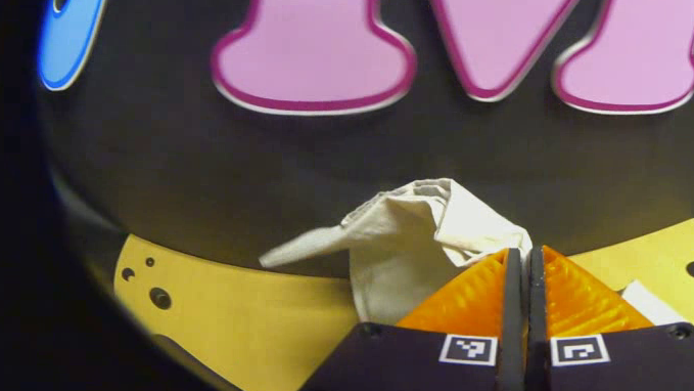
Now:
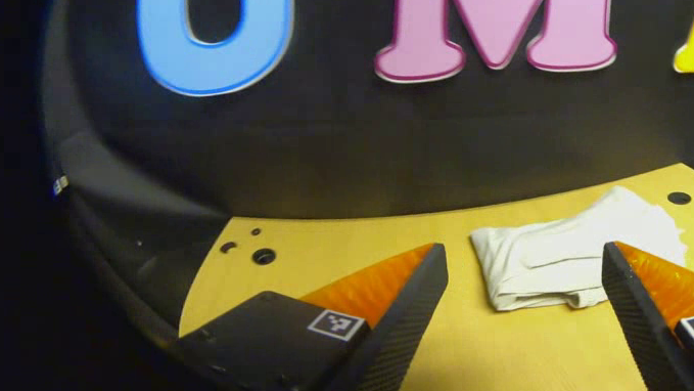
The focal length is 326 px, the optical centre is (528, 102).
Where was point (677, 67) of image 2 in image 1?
out of view
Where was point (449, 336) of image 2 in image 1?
out of view
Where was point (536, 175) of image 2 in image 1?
hidden
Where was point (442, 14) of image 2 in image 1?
out of view
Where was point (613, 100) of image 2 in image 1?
[661, 158]
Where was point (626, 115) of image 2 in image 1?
[669, 178]
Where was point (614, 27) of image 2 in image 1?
out of view
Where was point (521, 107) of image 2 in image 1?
[521, 173]
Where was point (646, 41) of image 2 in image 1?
out of view
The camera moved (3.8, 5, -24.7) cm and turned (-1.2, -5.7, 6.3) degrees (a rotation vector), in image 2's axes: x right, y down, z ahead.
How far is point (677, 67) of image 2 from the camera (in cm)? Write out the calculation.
Same point in image 1: out of view, so can't triangulate
Estimated depth ≈ 58.6 cm
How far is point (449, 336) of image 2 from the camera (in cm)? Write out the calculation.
Same point in image 1: out of view, so can't triangulate
Estimated depth ≈ 32.2 cm
